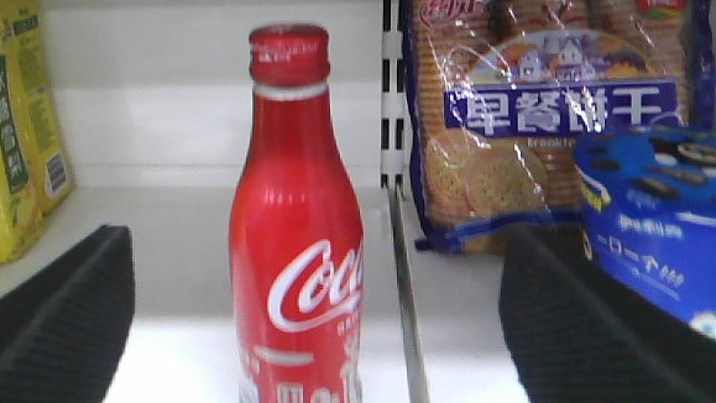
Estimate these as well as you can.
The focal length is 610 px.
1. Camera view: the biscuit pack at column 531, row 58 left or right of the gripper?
right
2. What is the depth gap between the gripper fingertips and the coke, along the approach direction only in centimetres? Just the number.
8.1
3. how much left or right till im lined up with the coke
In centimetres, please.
0.9 left
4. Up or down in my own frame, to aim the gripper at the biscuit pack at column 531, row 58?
down
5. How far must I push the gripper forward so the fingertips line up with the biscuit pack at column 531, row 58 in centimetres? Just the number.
26.0
